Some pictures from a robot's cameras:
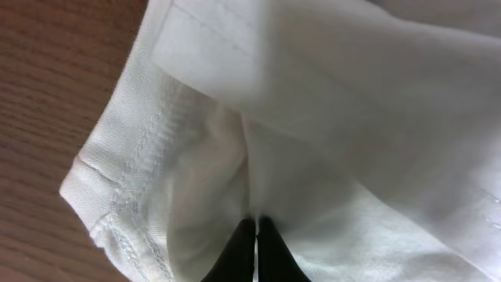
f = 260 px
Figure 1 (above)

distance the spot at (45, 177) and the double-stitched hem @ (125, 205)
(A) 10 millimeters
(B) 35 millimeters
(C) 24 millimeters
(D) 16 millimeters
B
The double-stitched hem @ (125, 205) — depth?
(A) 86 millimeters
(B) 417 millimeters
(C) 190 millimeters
A
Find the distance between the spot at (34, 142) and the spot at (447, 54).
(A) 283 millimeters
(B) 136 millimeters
B
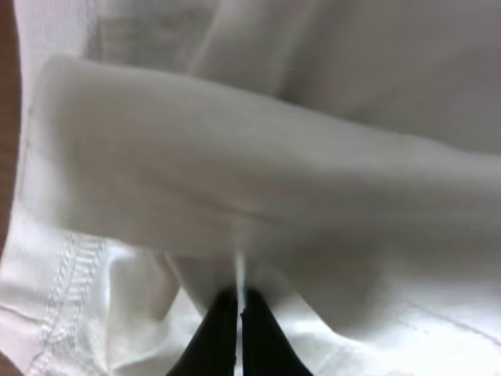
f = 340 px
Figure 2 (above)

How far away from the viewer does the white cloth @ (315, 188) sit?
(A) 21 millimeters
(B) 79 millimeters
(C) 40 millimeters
B
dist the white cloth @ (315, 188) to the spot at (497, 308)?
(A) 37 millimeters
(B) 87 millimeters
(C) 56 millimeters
C
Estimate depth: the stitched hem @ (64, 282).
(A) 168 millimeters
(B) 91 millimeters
B
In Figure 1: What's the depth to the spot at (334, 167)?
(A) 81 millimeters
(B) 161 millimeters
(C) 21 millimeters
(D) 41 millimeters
A
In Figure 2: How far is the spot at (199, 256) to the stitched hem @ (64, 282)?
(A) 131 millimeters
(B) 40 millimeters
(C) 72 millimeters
B
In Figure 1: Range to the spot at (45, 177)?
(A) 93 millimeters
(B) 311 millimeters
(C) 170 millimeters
A
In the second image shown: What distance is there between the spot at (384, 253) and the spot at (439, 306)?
22 millimeters
